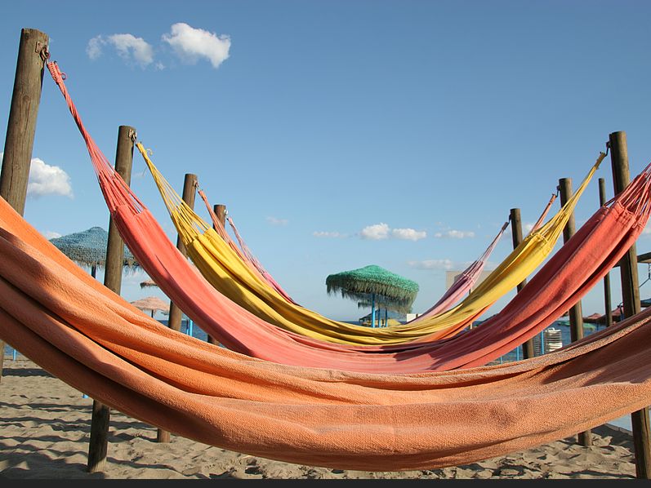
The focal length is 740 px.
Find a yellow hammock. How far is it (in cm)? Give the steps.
Position in the image: (339, 331)
Opposite edges: (198, 269), (515, 286)
Apparent span = √((515 - 198)² + (286 - 269)²) = 317 px
Actual span ≈ 199.4 cm
Depth = focal length · actual span / apparent span = 740 · 199.4 / 317 = 465.5 cm
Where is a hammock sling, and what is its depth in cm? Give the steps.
Position in the image: (421, 357)
Opposite edges: (162, 284), (617, 259)
Apparent span = √((617 - 162)² + (284 - 259)²) = 456 px
Actual span ≈ 232.5 cm
Depth = focal length · actual span / apparent span = 740 · 232.5 / 456 = 377.3 cm
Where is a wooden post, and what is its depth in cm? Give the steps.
Position in the image: (629, 310)
Opposite edges: (617, 134), (646, 476)
Apparent span = √((646 - 617)² + (476 - 134)²) = 343 px
Actual span ≈ 171.8 cm
Depth = focal length · actual span / apparent span = 740 · 171.8 / 343 = 370.6 cm
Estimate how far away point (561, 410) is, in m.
2.47
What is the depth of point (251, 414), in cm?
248.3
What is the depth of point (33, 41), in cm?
317.0
